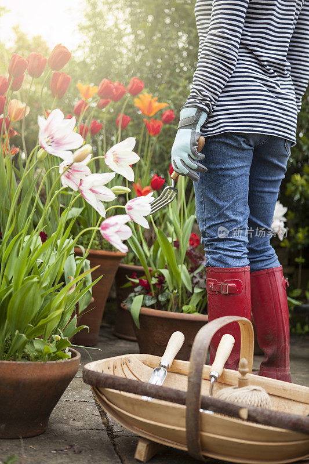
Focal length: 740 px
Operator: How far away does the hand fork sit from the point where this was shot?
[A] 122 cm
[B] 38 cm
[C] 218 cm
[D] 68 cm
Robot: [C]
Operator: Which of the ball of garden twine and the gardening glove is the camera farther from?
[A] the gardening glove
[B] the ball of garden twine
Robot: [A]
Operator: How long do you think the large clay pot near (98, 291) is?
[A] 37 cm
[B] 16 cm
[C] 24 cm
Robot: [A]
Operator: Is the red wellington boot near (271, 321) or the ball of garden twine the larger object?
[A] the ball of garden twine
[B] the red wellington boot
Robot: [B]
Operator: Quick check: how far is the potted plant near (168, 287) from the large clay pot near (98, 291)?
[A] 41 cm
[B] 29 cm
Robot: [B]
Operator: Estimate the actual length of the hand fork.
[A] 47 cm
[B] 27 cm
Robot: [B]
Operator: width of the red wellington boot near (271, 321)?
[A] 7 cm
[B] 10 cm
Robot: [B]
